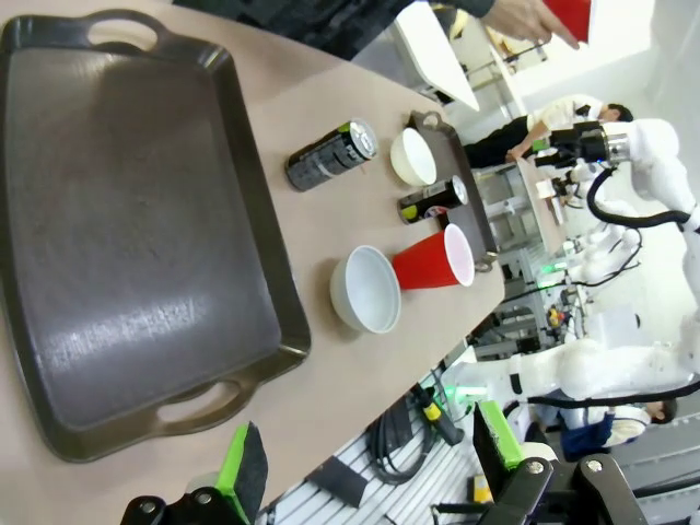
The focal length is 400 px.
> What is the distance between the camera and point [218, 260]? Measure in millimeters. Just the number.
385
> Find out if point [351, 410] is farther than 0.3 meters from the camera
Yep
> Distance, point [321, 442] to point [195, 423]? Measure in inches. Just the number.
6.9
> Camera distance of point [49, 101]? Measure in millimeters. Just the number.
261
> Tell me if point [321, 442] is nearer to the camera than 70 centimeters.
Yep
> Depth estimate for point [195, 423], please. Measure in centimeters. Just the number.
30.1
